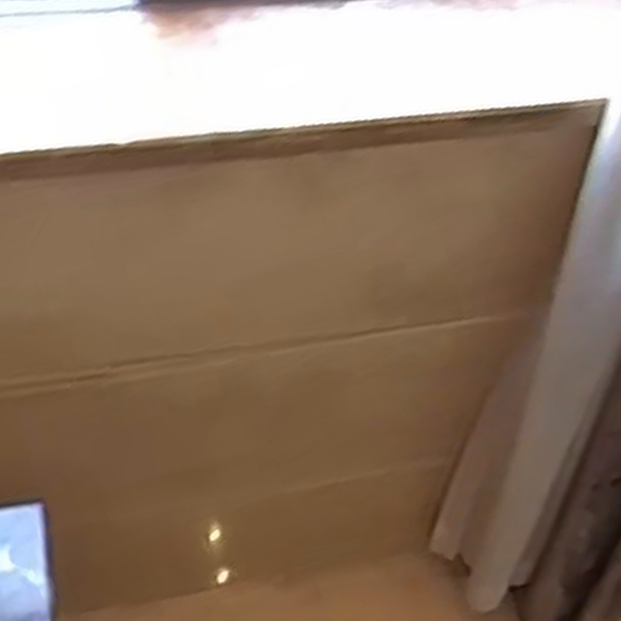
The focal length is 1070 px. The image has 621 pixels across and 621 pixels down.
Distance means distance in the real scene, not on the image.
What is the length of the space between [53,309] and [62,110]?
61.6 cm

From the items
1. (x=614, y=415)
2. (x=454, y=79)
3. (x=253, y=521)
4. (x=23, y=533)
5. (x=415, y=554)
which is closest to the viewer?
(x=23, y=533)

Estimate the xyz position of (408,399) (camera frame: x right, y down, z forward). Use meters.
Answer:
(0.137, 0.125, 1.492)

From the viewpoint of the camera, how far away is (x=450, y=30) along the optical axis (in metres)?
0.947

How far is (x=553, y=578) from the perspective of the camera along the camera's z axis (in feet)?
4.420

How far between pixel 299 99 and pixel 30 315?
689 millimetres

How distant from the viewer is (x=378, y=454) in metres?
1.535

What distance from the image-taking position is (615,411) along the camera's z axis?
3.652ft

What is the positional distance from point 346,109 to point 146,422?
2.480 feet

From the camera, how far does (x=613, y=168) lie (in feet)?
2.949

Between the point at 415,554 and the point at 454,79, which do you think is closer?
the point at 454,79

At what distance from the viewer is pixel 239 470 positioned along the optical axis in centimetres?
159.3

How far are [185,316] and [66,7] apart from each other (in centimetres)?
63.4

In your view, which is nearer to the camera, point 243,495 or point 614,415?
point 614,415

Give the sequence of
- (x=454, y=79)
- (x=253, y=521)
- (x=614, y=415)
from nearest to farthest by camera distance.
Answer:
(x=454, y=79) → (x=614, y=415) → (x=253, y=521)

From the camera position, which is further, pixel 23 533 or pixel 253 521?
pixel 253 521

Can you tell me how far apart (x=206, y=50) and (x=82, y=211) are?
0.576 metres

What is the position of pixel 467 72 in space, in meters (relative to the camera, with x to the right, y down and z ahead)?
(0.137, -0.208, 0.941)

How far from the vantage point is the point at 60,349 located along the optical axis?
1.523 m

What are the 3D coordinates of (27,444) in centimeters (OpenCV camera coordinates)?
(-40.8, 19.4, 155.2)

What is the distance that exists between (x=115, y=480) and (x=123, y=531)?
0.268 ft

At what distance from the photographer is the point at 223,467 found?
159.4 centimetres

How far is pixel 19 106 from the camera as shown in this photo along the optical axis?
0.920m
